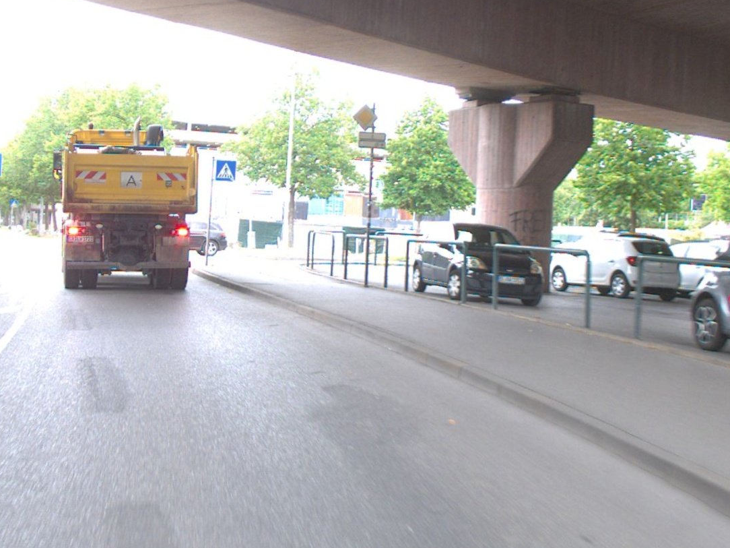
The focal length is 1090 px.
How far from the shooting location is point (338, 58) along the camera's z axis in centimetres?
2630

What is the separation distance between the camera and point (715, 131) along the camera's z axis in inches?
1334

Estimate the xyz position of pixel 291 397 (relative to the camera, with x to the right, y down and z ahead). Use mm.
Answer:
(-618, 990, 9208)

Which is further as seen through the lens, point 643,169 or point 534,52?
point 643,169

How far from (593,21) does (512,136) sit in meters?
3.35

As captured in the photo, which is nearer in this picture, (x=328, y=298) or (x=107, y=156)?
(x=328, y=298)

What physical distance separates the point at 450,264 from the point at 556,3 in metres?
8.76

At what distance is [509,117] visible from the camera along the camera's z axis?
91.3 feet

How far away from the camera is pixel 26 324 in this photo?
14452mm

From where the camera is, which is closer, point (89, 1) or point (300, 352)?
point (300, 352)

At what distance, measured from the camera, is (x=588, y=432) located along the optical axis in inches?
312

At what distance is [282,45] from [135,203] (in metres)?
6.87

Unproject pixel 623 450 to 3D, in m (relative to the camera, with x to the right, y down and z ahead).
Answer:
(1.68, 1.09, 7.33)

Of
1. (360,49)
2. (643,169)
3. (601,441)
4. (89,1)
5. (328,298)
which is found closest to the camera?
(601,441)

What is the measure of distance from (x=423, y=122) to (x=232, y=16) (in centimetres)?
4425

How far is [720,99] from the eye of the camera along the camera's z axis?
30373mm

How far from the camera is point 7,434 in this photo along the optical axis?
24.6ft

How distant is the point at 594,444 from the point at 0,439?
4017 millimetres

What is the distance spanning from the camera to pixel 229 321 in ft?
51.2

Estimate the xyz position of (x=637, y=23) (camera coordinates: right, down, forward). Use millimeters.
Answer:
(6991, -6143, 28398)

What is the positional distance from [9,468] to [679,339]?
32.9 ft

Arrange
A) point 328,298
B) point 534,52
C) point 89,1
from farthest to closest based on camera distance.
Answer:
1. point 534,52
2. point 89,1
3. point 328,298

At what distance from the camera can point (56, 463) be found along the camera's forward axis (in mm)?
6729
